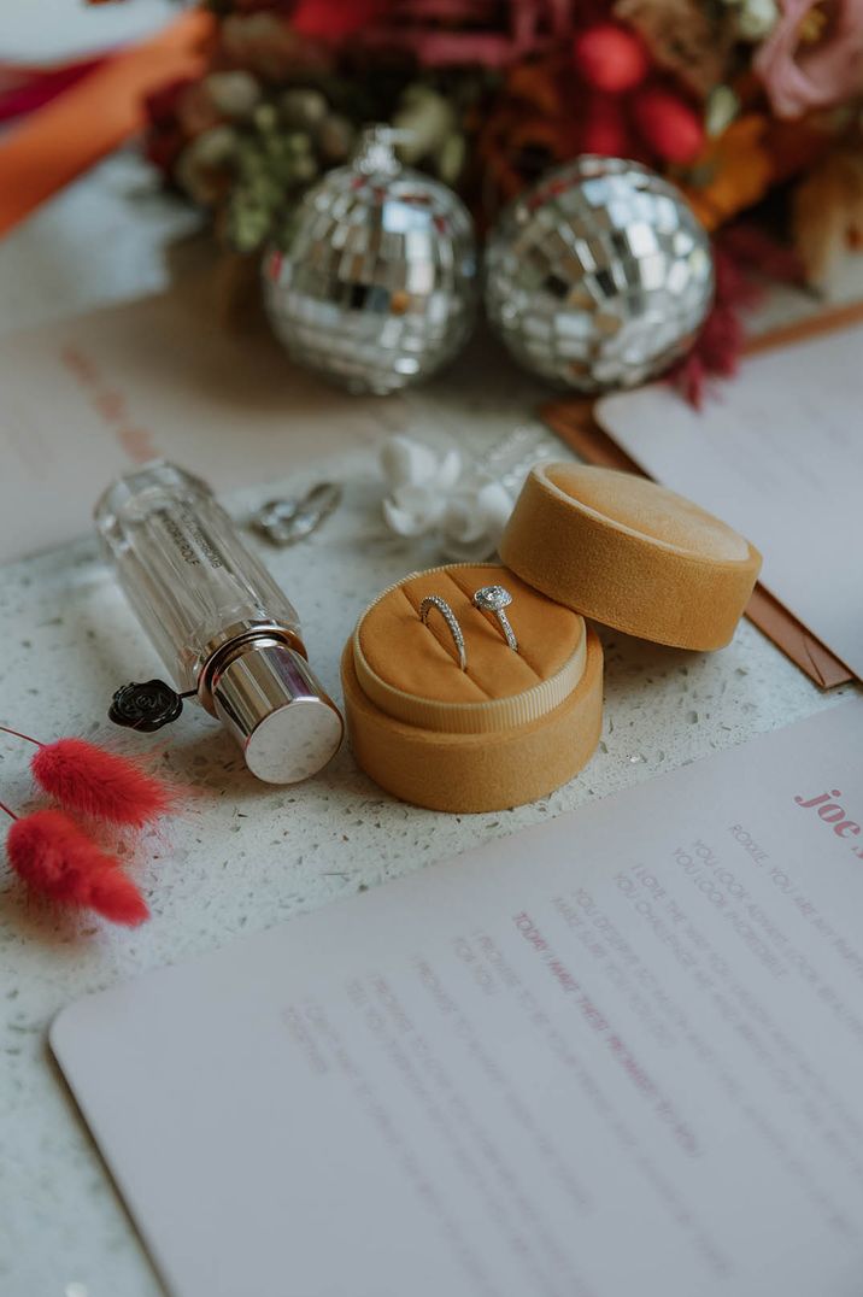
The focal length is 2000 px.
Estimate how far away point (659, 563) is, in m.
0.416
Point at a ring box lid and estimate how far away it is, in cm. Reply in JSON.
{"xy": [629, 556], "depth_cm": 41.5}
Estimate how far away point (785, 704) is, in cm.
43.9
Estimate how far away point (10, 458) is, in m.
0.520
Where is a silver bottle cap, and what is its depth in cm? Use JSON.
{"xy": [276, 712], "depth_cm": 40.9}
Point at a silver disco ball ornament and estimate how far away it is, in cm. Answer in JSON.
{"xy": [375, 273], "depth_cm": 49.3}
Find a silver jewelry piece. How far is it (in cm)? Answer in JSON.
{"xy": [297, 515], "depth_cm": 49.0}
